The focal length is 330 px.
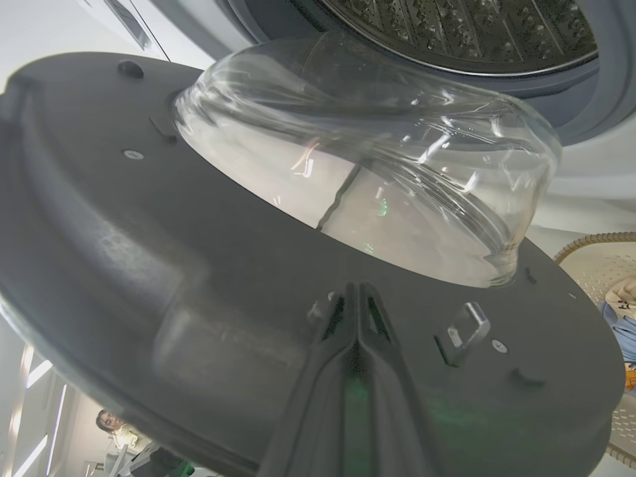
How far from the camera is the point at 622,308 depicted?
0.38 m

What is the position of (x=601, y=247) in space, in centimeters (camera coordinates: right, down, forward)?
(35.3, 1.1, 37.3)

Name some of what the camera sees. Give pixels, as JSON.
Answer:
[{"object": "person", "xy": [111, 424]}, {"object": "steel drum", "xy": [472, 32]}]

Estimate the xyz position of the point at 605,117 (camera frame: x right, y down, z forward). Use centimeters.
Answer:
(17.8, -7.5, 18.4)

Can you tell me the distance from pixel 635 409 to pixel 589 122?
0.39 m

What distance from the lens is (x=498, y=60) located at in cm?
35.0

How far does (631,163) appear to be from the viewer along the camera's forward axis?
0.23m

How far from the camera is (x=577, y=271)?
1.353ft

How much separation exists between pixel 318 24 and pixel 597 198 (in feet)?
1.18

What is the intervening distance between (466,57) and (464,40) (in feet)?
0.06

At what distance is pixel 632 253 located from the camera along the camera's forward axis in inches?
13.95

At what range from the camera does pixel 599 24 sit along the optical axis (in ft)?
0.40

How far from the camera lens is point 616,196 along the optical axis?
0.28 m

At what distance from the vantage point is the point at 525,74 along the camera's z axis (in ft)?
1.07
